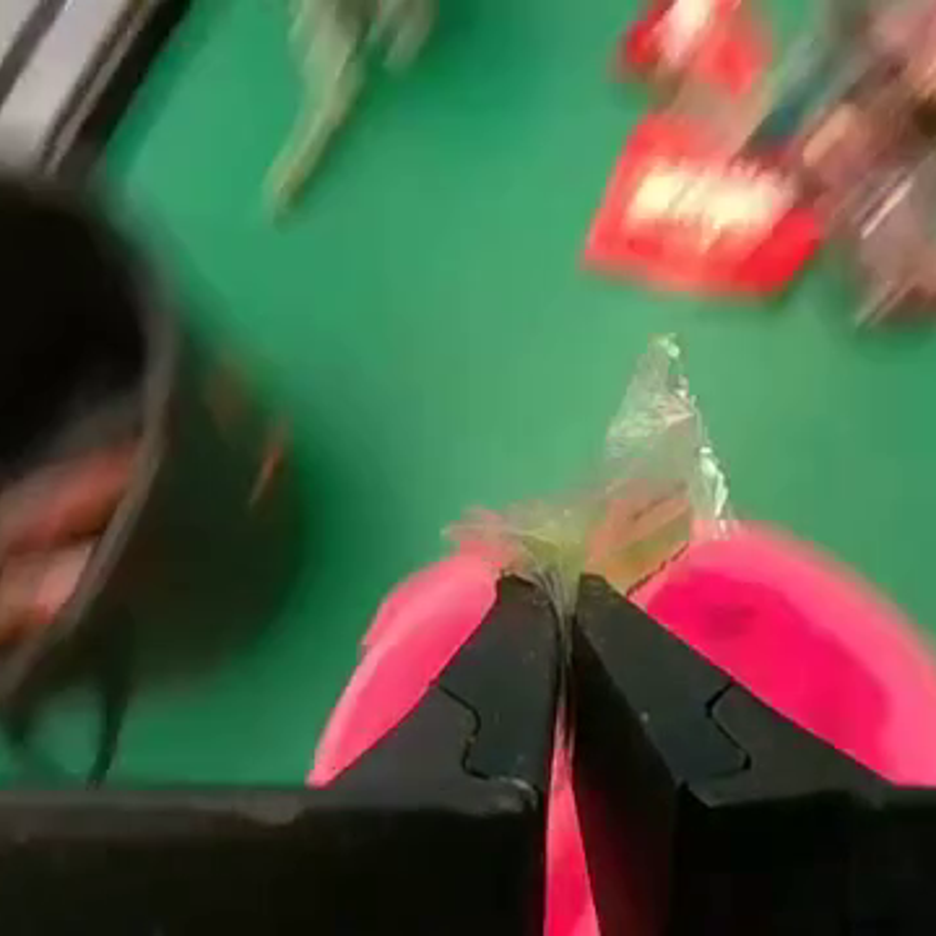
**Question:** From the viewpoint of someone looking back toward the camera, is the red packet near (708, 230) on their right or left?
Options: left | right
**Answer:** left

**Question:** Assuming grippers parked at each side edge of the image and the closer one picks things up, will the left gripper pick up the red packet near (708, 230)?
Options: yes | no
**Answer:** no

